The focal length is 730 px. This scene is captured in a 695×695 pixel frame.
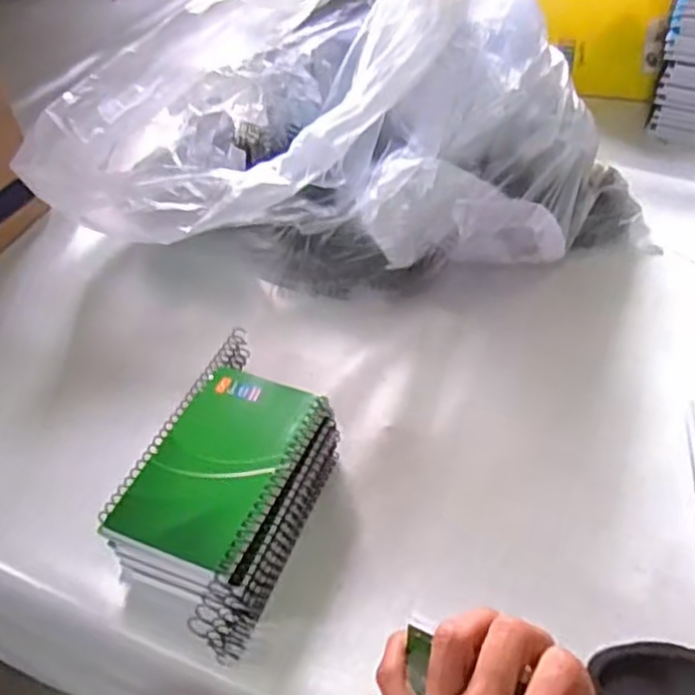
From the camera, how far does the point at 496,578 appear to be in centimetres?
43.4

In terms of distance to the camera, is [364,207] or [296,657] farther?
[364,207]

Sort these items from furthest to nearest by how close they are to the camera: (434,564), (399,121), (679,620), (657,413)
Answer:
1. (399,121)
2. (657,413)
3. (434,564)
4. (679,620)

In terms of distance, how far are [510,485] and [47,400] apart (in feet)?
1.160

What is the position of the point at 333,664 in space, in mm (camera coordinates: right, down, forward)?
(-7, 170, 401)

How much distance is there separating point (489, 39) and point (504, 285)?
0.199 m

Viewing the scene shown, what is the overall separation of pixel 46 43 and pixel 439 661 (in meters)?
1.037

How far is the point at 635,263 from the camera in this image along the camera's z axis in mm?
613

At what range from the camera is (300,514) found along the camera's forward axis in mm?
450

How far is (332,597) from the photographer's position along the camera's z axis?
0.426 meters

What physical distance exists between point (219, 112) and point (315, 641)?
0.434m

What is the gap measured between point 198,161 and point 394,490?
0.321 metres

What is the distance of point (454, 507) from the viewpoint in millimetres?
472

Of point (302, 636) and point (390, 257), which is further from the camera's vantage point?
point (390, 257)

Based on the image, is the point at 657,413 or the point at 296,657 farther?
the point at 657,413

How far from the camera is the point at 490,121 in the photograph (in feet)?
1.956

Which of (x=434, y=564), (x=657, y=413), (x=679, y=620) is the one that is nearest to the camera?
(x=679, y=620)

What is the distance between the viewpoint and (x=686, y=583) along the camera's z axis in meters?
0.415

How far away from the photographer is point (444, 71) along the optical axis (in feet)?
1.862

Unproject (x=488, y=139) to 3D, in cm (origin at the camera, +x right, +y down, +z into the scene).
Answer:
(12.2, -18.1, 62.4)

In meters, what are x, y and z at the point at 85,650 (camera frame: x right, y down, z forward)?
(-0.167, 0.192, 0.474)

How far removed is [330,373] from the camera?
0.552m

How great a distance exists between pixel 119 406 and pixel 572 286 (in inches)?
14.67
